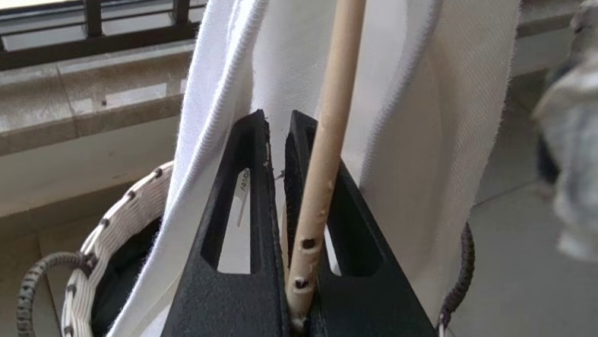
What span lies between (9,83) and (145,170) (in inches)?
10.52

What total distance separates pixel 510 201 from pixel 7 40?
1.022m

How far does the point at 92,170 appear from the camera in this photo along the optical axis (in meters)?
0.756

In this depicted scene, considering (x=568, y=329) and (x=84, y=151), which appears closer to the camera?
(x=84, y=151)

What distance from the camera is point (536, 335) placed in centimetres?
95.4

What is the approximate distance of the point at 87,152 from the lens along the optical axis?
706 mm

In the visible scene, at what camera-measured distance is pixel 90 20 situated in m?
0.624

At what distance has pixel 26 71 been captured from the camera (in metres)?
0.647

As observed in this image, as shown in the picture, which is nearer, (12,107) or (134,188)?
(134,188)

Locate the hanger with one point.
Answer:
(334, 88)

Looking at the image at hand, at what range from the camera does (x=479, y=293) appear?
0.980 meters

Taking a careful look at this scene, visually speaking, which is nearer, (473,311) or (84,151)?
(84,151)

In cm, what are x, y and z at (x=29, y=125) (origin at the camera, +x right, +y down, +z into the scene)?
(-35.2, -5.6, 60.0)

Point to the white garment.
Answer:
[429, 19]

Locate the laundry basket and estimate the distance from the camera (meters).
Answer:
(104, 226), 0.491 meters

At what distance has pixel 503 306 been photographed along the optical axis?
97.3 centimetres

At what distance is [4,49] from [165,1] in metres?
0.250

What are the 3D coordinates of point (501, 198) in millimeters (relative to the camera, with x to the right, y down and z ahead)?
(429, 63, 1132)

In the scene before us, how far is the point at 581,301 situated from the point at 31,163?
101.5cm

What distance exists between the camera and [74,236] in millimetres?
819
